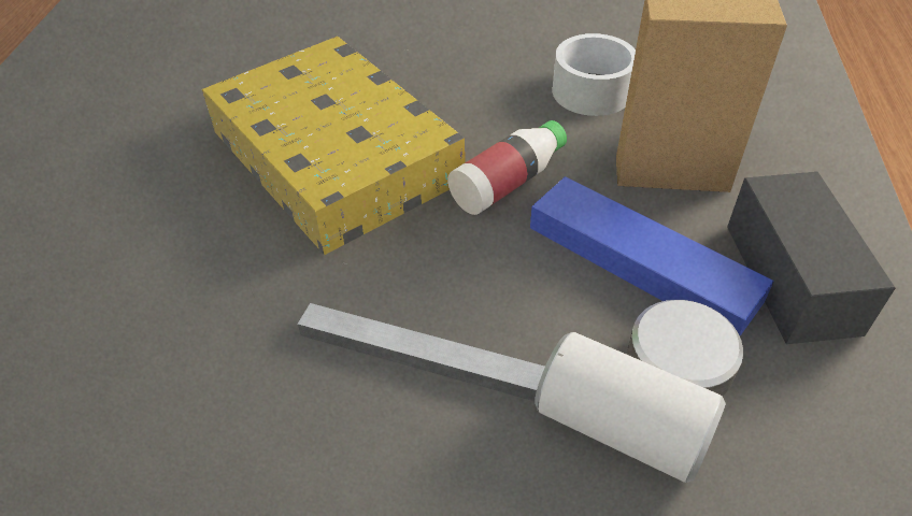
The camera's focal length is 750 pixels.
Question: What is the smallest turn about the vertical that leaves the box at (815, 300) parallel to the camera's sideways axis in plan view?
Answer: 84°.

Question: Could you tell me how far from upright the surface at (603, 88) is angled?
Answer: 0°.

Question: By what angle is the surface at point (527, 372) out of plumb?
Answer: 90°.

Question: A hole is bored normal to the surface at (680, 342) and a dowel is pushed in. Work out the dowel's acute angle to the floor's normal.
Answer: 0°.

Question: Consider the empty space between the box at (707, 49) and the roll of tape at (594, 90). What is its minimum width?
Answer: 7.5 cm.

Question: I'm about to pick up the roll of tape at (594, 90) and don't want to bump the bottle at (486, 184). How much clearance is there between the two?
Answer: 7.0 cm.

